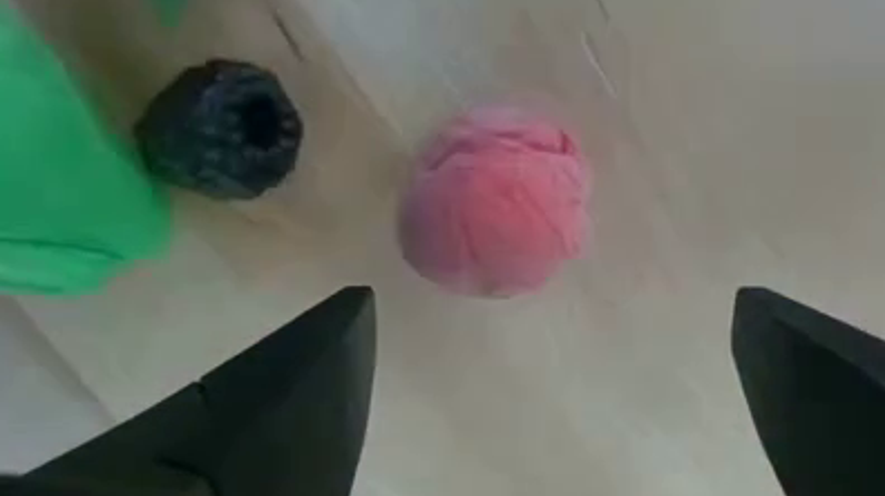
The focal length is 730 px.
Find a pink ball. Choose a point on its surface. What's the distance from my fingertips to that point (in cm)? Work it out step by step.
Where the fingertips would meet: pixel (576, 322), depth ≈ 10.9 cm
Pink ball: pixel (497, 197), depth ≈ 10.3 cm
Forward = object depth - fingertip depth = 10.3 - 10.9 = -0.6 cm
Right of the fingertips ≈ -1.2 cm
Down from the fingertips ≈ -1.9 cm
Straight-line distance = sqrt(forward^2 + right^2 + down^2) = sqrt((-0.6)^2 + (-1.2)^2 + (-1.9)^2) = 2.3 cm
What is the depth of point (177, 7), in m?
0.116
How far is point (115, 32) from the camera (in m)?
0.135
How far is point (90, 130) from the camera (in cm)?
11.4
